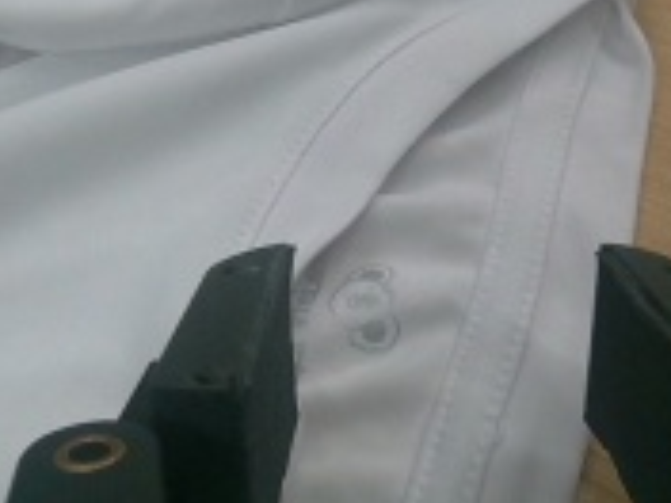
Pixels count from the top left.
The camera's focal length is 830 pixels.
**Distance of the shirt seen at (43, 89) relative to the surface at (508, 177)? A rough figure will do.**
8 centimeters

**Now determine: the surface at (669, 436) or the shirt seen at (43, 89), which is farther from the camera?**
the shirt seen at (43, 89)

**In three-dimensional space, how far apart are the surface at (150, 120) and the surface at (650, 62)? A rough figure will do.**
9 centimeters

